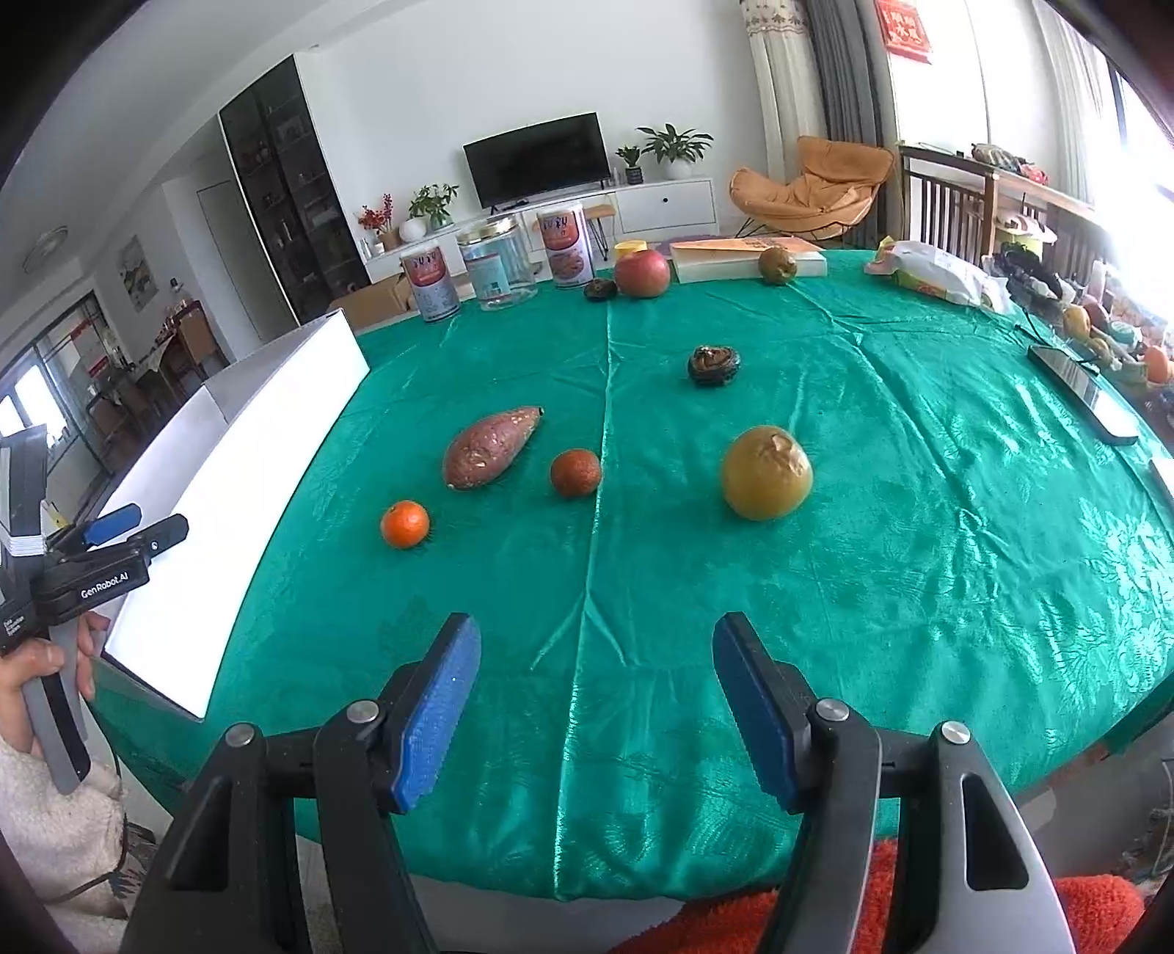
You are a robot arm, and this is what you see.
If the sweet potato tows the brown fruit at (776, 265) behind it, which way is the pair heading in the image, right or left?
left
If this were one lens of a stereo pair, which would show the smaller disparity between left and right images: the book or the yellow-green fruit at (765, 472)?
the book
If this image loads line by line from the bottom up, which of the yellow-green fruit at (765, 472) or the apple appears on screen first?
the yellow-green fruit
